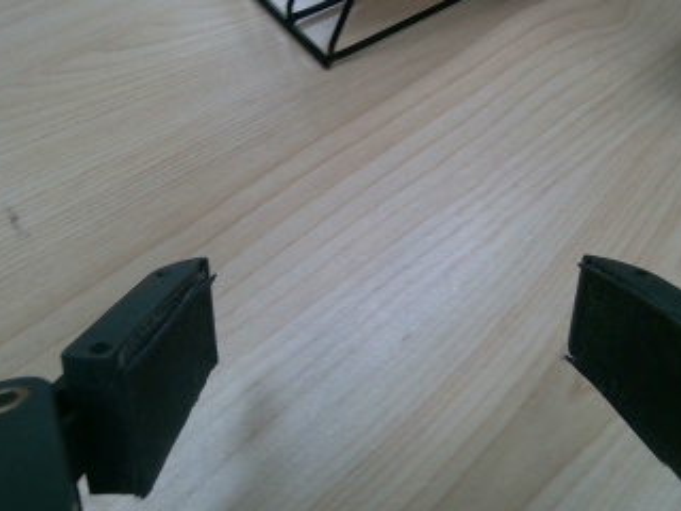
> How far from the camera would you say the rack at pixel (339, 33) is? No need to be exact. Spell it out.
Two hundred two millimetres.
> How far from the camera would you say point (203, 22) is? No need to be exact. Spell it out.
Two hundred nineteen millimetres.
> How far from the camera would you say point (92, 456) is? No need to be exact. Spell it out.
Sixty-six millimetres.
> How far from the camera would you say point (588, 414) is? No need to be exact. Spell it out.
One hundred forty-six millimetres.
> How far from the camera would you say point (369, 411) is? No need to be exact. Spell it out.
One hundred forty-three millimetres.
